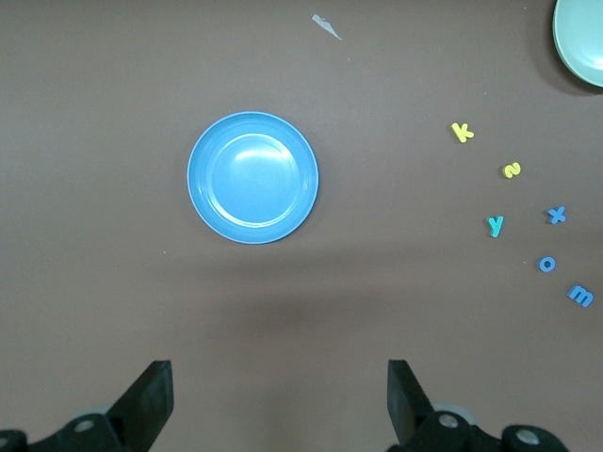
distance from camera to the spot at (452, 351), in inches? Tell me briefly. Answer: The estimated depth of the spot at (452, 351) from the camera is 24.1 in.
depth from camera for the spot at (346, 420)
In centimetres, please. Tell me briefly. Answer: The spot at (346, 420) appears at a camera distance of 63.1 cm.
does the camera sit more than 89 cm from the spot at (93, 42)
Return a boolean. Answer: false
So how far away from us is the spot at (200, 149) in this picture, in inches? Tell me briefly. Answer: The distance from the camera to the spot at (200, 149) is 21.8 in.
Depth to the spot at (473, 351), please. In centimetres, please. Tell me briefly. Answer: The range from the camera to the spot at (473, 351) is 61.3 cm.
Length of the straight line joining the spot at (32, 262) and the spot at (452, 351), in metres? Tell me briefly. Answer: Between the spot at (32, 262) and the spot at (452, 351), the distance is 0.713 m.
